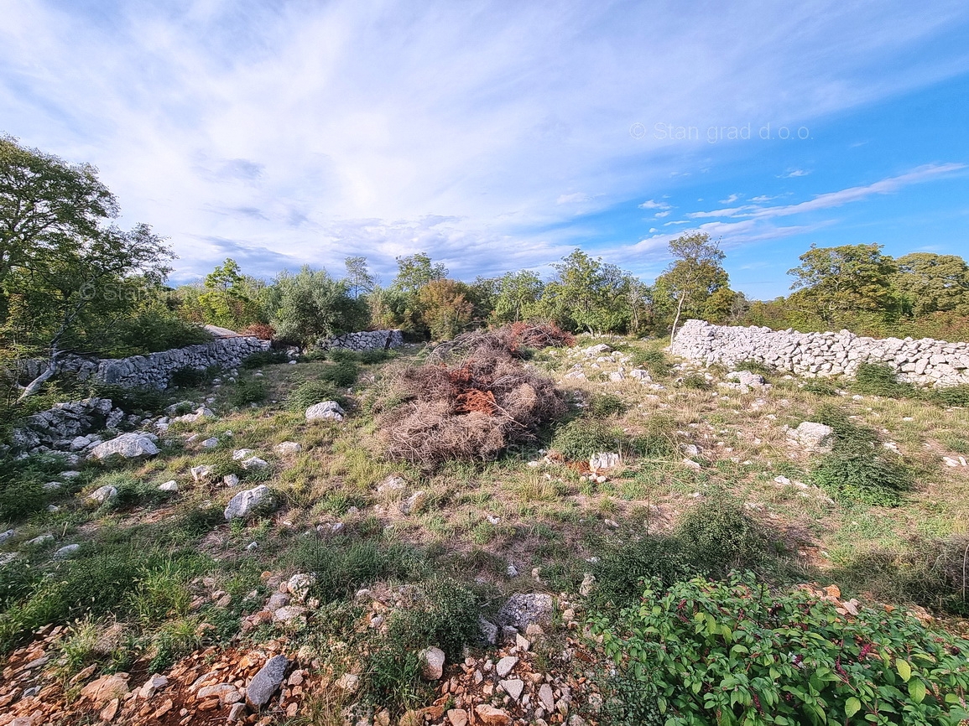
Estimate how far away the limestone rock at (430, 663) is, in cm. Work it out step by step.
Endpoints: (432, 646), (432, 680)
Real size ≈ 22.4 cm
Apparent size = 680 − 646 = 34 px
Focal length ≈ 350 px
Distance = focal length × real size / apparent size = 350 × 22.4 / 34 = 230.6 cm
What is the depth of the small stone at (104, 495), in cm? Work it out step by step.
Endpoints: (89, 501), (115, 486)
Real size ≈ 37.7 cm
Apparent size = √((115 − 89)² + (501 − 486)²) = 30 px
Distance = focal length × real size / apparent size = 350 × 37.7 / 30 = 439.8 cm
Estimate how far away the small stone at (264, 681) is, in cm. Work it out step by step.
Endpoints: (284, 656), (249, 704)
Real size ≈ 36.9 cm
Apparent size = √((284 − 249)² + (704 − 656)²) = 59 px
Distance = focal length × real size / apparent size = 350 × 36.9 / 59 = 218.9 cm
